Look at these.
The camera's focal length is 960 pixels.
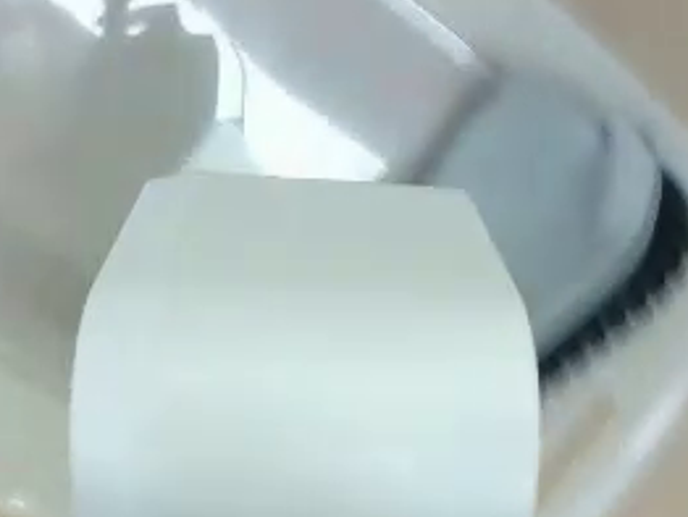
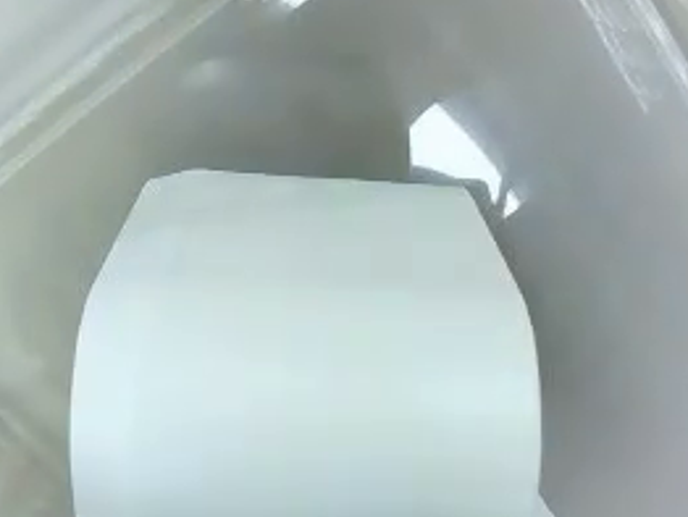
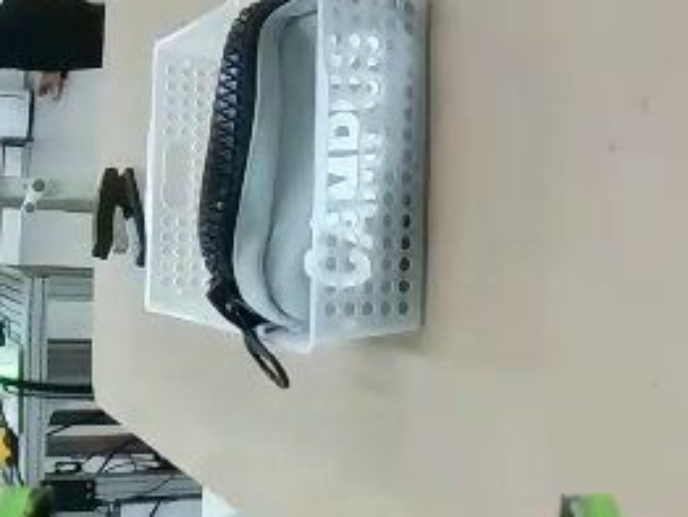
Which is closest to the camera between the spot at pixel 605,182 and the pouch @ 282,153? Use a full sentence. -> Of the spot at pixel 605,182 and the pouch @ 282,153, the shallower in depth is the spot at pixel 605,182.
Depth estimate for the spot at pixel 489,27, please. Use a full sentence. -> Along the camera's viewing axis, the spot at pixel 489,27 is 20.0 inches out.
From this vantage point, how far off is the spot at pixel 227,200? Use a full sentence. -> Judging by eye, the spot at pixel 227,200 is 20.6 inches from the camera.
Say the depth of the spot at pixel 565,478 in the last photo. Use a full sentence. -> Measured from the camera, the spot at pixel 565,478 in the last photo is 18.2 inches away.
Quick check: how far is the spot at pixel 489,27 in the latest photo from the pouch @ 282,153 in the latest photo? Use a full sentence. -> The distance of the spot at pixel 489,27 in the latest photo from the pouch @ 282,153 in the latest photo is about 5.3 inches.
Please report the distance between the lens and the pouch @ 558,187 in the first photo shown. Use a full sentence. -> Measured from the camera, the pouch @ 558,187 in the first photo shown is 12.1 inches away.
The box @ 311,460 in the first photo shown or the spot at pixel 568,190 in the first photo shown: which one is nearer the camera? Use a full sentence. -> Of the spot at pixel 568,190 in the first photo shown and the box @ 311,460 in the first photo shown, the one nearer the lens is the box @ 311,460 in the first photo shown.
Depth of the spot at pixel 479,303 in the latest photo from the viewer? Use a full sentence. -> The distance from the camera to the spot at pixel 479,303 in the latest photo is 21.0 inches.
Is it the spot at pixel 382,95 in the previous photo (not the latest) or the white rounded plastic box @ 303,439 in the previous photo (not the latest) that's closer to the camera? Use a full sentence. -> Measured from the camera, the closer of the spot at pixel 382,95 in the previous photo (not the latest) and the white rounded plastic box @ 303,439 in the previous photo (not the latest) is the white rounded plastic box @ 303,439 in the previous photo (not the latest).
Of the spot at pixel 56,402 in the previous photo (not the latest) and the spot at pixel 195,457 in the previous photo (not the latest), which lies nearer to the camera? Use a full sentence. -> Checking the spot at pixel 56,402 in the previous photo (not the latest) against the spot at pixel 195,457 in the previous photo (not the latest), the one with less depth is the spot at pixel 195,457 in the previous photo (not the latest).
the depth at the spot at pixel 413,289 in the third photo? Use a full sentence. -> The distance from the camera to the spot at pixel 413,289 in the third photo is 21.6 inches.
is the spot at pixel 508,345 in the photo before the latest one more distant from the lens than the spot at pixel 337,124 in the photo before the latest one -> Nope
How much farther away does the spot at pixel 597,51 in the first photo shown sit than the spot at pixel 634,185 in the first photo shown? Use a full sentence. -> Behind the spot at pixel 634,185 in the first photo shown, at a greater camera distance, sits the spot at pixel 597,51 in the first photo shown, by 1.6 inches.
